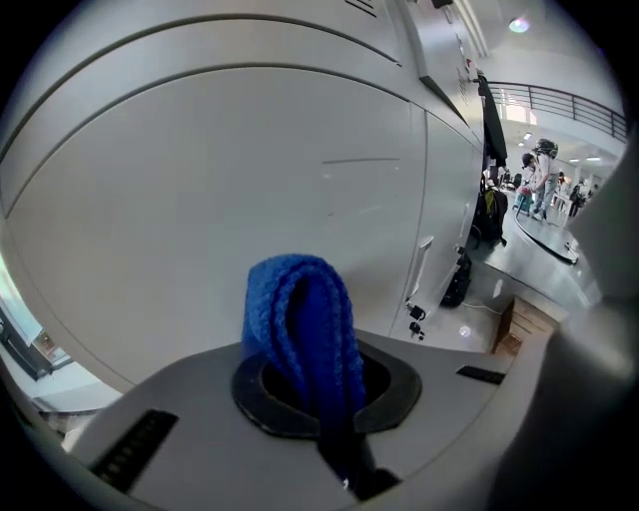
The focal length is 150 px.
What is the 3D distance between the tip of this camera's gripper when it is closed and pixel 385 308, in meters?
0.109

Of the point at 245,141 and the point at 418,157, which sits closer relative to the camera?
the point at 245,141

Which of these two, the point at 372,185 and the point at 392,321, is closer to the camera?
the point at 372,185

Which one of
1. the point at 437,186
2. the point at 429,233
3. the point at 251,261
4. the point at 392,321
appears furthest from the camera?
the point at 392,321

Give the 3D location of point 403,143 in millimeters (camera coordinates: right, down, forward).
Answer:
(61, -82, 88)

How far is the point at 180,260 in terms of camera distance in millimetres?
48

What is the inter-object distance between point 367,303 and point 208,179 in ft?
0.513

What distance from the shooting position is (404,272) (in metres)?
0.171

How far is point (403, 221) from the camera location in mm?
123

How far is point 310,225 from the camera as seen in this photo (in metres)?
0.075

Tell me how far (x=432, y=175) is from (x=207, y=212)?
191mm

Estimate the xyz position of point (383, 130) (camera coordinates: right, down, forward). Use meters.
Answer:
(0.040, -0.078, 0.075)

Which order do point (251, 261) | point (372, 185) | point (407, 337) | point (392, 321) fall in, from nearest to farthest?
point (251, 261), point (372, 185), point (392, 321), point (407, 337)

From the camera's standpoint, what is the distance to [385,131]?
0.076 metres

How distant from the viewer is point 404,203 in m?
0.114

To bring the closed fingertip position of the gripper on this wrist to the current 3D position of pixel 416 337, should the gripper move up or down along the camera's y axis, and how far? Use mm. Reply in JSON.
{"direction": "down", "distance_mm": 339}

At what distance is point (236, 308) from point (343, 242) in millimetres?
72

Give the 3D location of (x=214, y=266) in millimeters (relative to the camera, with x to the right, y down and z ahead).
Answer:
(-46, 5, 57)

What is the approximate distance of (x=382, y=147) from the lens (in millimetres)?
79

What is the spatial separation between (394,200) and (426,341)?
0.992m

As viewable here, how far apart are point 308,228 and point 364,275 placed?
71mm

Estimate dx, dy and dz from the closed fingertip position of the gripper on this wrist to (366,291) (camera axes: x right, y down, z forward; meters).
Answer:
(0.035, -0.019, 0.024)

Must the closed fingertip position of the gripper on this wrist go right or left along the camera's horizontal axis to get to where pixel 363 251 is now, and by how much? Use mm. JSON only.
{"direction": "right", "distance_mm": 24}

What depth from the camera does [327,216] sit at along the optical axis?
79 mm

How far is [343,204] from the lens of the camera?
81 millimetres

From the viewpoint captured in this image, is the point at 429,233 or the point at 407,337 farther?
the point at 407,337
